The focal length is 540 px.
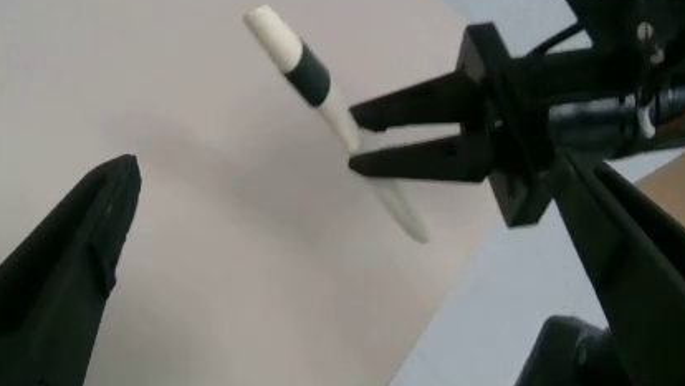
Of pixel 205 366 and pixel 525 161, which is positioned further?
pixel 205 366

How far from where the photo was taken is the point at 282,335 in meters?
0.422

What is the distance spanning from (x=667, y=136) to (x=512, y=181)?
0.078 metres

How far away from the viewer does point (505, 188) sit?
27.3cm

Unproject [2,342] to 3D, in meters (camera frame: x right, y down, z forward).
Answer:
(-0.049, 0.022, 0.074)

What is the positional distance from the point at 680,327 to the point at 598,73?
0.202 metres

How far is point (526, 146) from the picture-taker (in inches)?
10.06

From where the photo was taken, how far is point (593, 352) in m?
0.475

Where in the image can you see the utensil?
(303, 65)

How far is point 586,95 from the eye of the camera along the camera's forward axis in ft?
0.849

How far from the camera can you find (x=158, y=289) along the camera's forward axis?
1.265ft

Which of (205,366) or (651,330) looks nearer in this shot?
(651,330)

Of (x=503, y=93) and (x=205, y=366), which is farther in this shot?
(x=205, y=366)

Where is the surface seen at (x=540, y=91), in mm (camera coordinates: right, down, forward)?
(92, -47, 260)

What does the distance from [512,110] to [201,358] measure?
265mm

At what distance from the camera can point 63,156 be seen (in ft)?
1.270

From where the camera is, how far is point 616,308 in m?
0.106

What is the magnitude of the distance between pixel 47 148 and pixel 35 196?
1.48 inches
